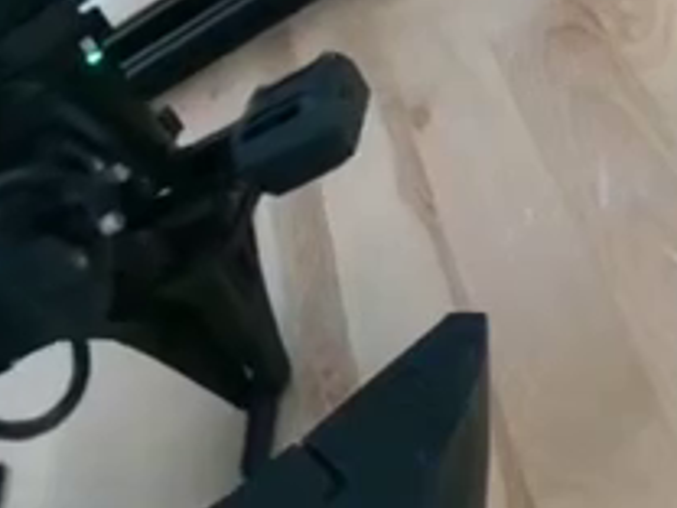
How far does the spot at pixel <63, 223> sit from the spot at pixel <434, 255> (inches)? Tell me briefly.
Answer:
approx 5.9 inches
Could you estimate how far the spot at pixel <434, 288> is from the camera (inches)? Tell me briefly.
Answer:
Looks like 15.3 inches.
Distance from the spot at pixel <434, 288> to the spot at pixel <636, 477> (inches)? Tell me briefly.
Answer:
Roughly 4.6 inches.
